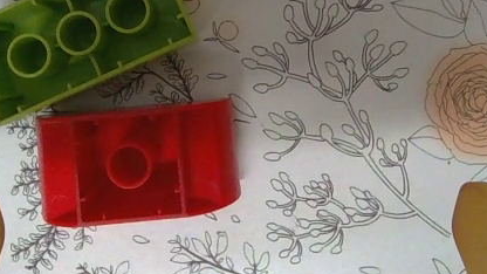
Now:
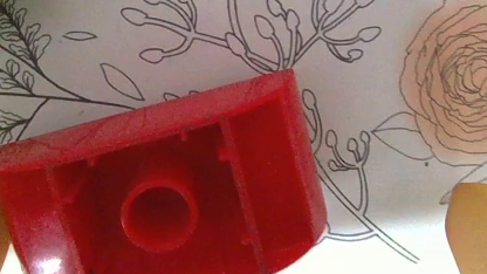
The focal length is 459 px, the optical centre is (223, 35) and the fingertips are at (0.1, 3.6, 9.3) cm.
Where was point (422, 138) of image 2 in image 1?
[443, 144]
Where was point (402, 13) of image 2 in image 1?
[422, 58]
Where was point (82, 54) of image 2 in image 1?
[217, 87]
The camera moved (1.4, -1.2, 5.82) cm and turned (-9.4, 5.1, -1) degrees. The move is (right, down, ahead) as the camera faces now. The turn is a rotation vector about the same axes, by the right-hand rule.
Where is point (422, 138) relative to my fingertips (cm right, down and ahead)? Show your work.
In image 1: (443, 144)
Lens distortion: small
With the camera's turn undone = (443, 144) rotated by (9.4, -5.1, 1) degrees = (389, 67)
Shift in y = 67 - 138 = -71 px
Pixels from centre = 67 - 35 = 32 px
Depth = (focal length × move down - pixels from centre × move ahead) / shift = (459 × (-1.2) - 32 × 5.82) / (-71) = (-550.8 - 186.24) / (-71) = -737.04 / (-71) = 10.4 cm
Right of the camera = (x - centre x) × depth / focal length = (422 - 223) × 10.4 / 459 = 4.5 cm
Down from the camera = (y - centre y) × depth / focal length = (138 - 35) × 10.4 / 459 = 2.3 cm
Offset = (right, down, depth) - fingertips = (4.5, 2.3, 10.4) - (0.1, 3.6, 9.3) = (4.4, -1.3, 1.1) cm
Between the fingers? maybe
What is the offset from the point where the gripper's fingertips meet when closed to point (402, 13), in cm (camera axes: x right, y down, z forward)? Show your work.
In image 1: (422, 58)
Lens distortion: small
With the camera's turn undone = (422, 58) rotated by (9.4, -5.1, 1) degrees = (376, -14)
Shift in y = -14 - 13 = -27 px
Pixels from centre = -14 - 35 = -49 px
Depth = (focal length × move down - pixels from centre × move ahead) / shift = (459 × (-1.2) - (-49) × 5.82) / (-27) = (-550.8 - (-285.18)) / (-27) = -265.62 / (-27) = 9.8 cm
Right of the camera = (x - centre x) × depth / focal length = (402 - 223) × 9.8 / 459 = 3.8 cm
Down from the camera = (y - centre y) × depth / focal length = (13 - 35) × 9.8 / 459 = -0.5 cm
Offset = (right, down, depth) - fingertips = (3.8, -0.5, 9.8) - (0.1, 3.6, 9.3) = (3.7, -4.1, 0.5) cm
Between the fingers? no
